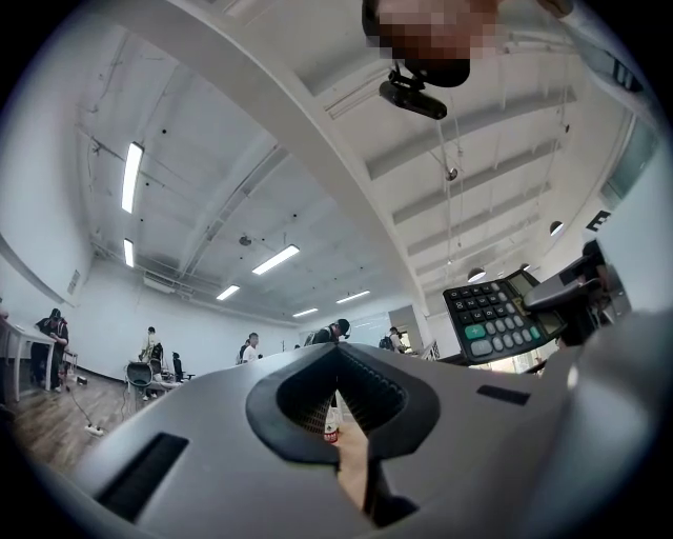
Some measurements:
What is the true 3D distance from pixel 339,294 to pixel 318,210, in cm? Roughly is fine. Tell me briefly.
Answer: A straight line from pixel 339,294 to pixel 318,210 would be 390 cm long.
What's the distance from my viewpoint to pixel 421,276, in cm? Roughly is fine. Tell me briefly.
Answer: Pixel 421,276 has a depth from the camera of 528 cm.
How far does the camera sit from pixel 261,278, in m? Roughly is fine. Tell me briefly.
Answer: In this image, the depth of pixel 261,278 is roughly 4.71 m.
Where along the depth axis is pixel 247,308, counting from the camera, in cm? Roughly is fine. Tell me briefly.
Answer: Seen from the camera, pixel 247,308 lies at a depth of 512 cm.
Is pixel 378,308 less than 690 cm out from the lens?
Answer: Yep.
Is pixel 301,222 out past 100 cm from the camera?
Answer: Yep.
